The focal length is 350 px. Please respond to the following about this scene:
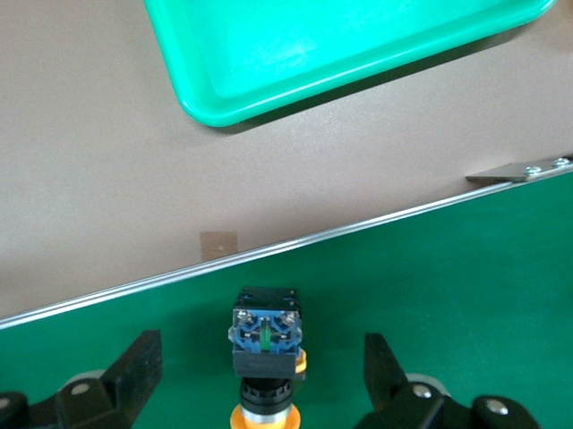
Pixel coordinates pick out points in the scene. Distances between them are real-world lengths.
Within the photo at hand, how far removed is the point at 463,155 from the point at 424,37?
3.32 inches

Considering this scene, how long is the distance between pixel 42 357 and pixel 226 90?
21.3 cm

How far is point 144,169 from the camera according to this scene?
0.265 meters

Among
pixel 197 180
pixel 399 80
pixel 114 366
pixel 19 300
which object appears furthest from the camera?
pixel 19 300

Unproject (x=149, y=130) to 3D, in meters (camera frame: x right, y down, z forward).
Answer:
(-0.105, -0.064, 0.261)

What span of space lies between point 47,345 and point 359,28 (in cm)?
29.1

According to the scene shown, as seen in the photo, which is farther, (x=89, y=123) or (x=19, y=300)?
(x=19, y=300)

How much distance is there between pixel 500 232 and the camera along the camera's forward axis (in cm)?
18.3

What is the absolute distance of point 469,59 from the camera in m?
0.236

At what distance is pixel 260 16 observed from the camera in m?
0.242

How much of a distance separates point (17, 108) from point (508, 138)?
1.204 ft

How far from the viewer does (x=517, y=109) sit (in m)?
0.238

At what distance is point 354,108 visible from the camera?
247mm

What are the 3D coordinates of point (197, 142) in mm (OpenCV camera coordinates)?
(-68, -55, 259)

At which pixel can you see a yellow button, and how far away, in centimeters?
[267, 353], 14.9 centimeters

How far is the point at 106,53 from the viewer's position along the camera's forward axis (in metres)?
0.255

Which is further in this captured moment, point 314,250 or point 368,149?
point 368,149

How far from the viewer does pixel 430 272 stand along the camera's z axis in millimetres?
189
